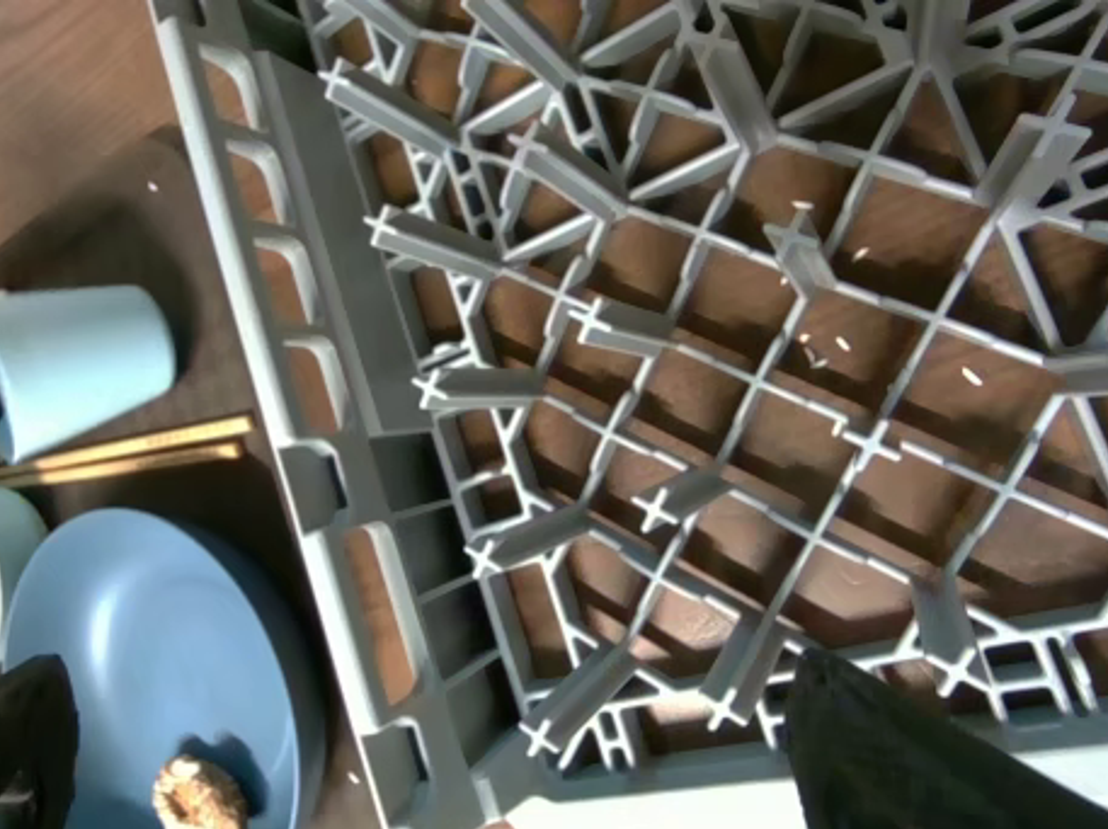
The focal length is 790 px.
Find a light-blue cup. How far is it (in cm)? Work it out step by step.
Location: (71, 347)
Edges: (46, 291), (91, 426)
Apparent size = sqrt((91 - 46)^2 + (426 - 291)^2) = 142 px
Physical size: about 6.6 cm
Depth = focal length * physical size / apparent size = 790 * 6.6 / 142 = 36.7 cm
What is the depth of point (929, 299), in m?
0.25
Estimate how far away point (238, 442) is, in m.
0.39
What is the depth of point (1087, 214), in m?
0.22
